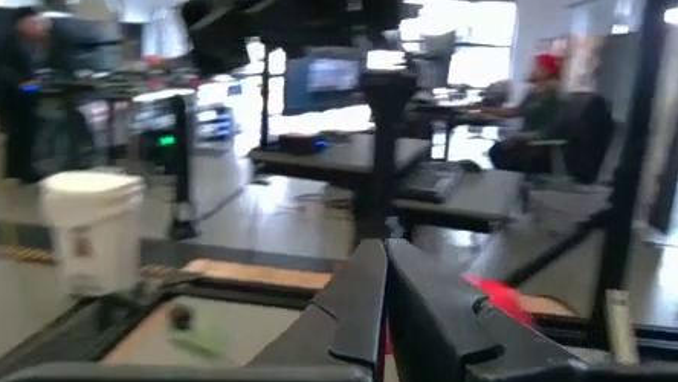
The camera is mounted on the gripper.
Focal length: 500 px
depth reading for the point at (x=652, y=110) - 69.1 centimetres
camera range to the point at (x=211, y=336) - 74.7 centimetres
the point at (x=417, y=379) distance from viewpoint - 8.5 centimetres
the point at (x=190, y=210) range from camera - 354.5 centimetres
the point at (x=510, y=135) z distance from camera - 378.6 centimetres
